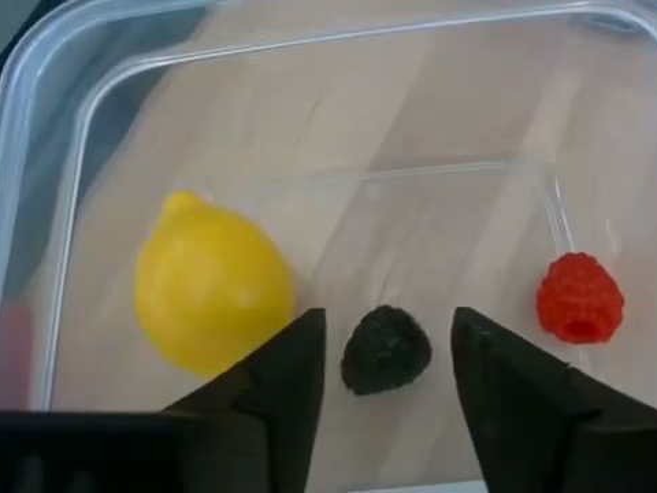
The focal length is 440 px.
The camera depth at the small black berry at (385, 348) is one hundred twenty-four millimetres.
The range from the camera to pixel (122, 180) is one hundred seventy-four millimetres.
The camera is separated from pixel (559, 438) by fifty-nine millimetres.
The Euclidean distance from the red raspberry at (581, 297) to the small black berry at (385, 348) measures fifty-seven millimetres.
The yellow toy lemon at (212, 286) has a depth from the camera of one hundred thirteen millimetres.
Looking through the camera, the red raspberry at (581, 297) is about one hundred twenty millimetres away.
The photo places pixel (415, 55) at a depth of one hundred seventy-four millimetres.
